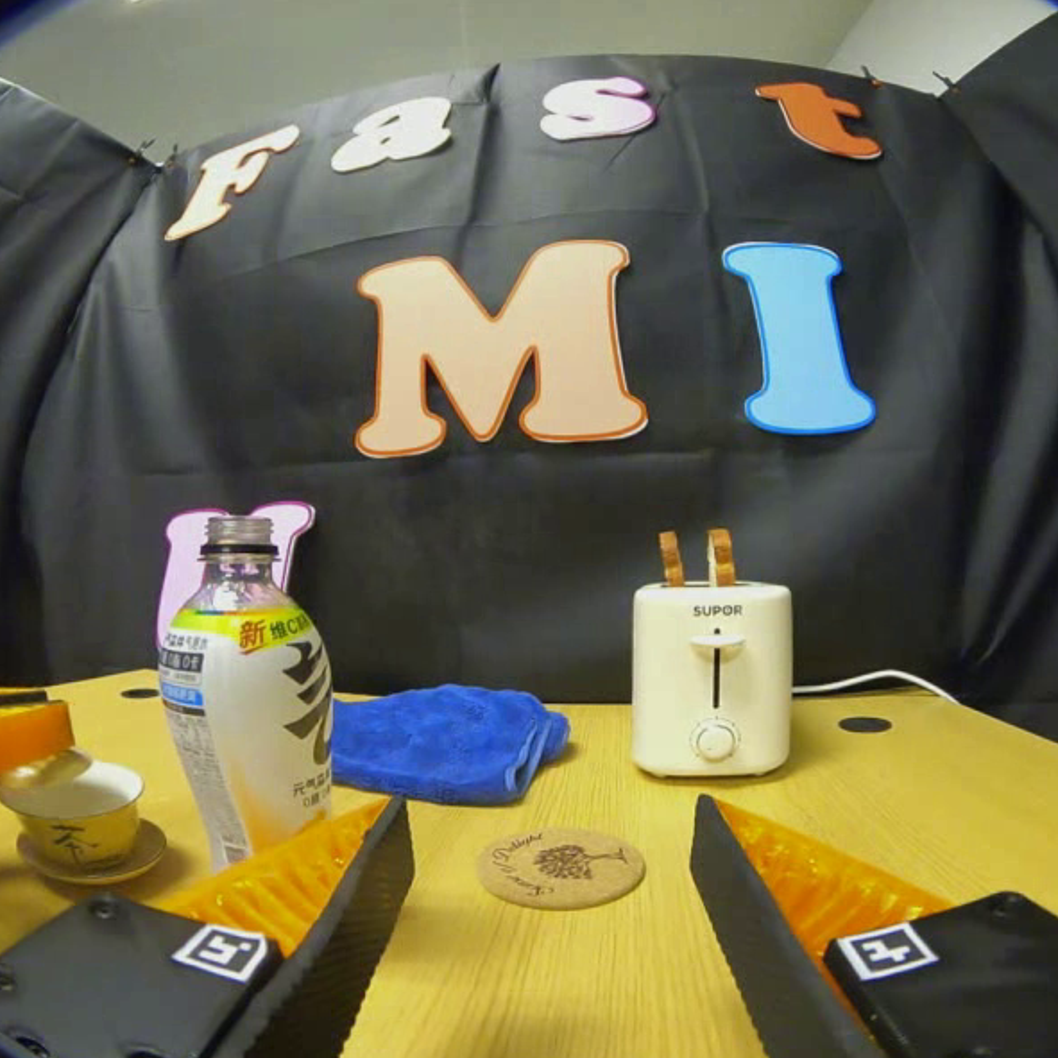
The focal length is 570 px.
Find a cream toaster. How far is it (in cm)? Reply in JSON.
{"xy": [711, 675], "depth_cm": 42.1}
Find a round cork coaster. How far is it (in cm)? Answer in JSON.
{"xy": [561, 867], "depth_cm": 29.3}
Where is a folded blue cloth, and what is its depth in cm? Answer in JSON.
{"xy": [444, 742], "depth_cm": 46.0}
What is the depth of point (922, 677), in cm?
64.5
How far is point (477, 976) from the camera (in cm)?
18.7
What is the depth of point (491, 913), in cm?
24.4
